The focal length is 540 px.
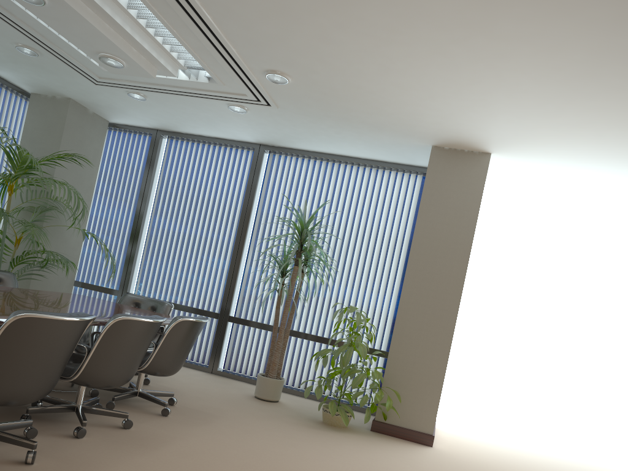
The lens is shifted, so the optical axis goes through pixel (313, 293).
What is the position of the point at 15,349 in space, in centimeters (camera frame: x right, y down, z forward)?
(-152, 29, 275)

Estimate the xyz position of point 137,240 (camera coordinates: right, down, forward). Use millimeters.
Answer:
(-2395, -711, 7345)

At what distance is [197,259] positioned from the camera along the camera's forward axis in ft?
23.8

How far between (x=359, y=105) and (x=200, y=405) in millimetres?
3174

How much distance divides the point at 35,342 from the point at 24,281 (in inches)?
177

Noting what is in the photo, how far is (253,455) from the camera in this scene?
397 cm

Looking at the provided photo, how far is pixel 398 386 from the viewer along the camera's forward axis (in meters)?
5.58

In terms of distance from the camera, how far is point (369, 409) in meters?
5.35

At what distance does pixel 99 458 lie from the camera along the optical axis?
10.8ft

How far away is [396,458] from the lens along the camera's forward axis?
15.5ft

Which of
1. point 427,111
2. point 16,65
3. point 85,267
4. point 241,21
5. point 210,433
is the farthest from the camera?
point 85,267

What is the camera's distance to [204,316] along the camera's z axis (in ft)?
23.2

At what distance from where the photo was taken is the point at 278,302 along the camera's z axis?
20.1ft

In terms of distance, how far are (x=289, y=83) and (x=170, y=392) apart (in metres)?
2.97

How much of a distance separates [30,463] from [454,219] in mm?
4305

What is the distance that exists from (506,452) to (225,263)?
4.11 meters

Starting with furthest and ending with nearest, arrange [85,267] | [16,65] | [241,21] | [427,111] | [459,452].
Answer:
[85,267]
[16,65]
[459,452]
[427,111]
[241,21]

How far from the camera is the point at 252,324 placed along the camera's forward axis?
6.91 m

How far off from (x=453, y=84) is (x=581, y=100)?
0.93 meters

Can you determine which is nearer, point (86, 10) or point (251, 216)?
point (86, 10)

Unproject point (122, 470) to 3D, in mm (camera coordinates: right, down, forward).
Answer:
(-1125, 1039, 3175)

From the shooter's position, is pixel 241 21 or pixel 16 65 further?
pixel 16 65

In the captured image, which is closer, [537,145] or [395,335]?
[537,145]
